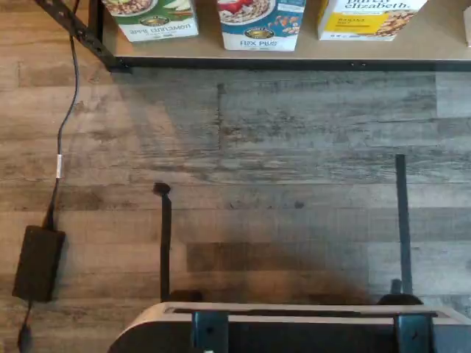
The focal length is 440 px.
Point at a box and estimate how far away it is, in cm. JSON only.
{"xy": [346, 20], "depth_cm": 70.0}
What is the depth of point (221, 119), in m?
0.87
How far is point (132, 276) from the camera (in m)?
0.87
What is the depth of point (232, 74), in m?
0.87
